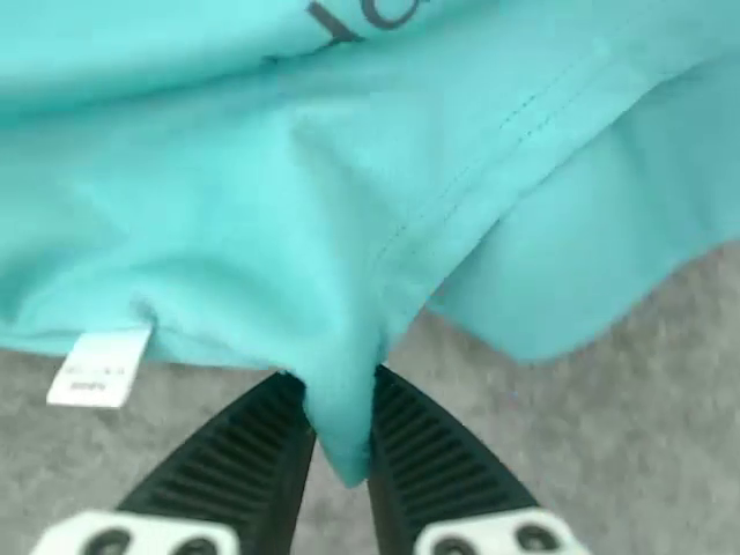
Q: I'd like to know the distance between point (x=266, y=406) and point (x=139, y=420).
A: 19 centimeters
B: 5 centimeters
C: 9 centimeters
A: C
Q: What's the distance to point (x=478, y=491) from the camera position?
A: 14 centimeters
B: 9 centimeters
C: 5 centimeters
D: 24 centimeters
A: B
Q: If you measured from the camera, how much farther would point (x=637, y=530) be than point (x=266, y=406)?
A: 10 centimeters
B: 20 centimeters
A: A
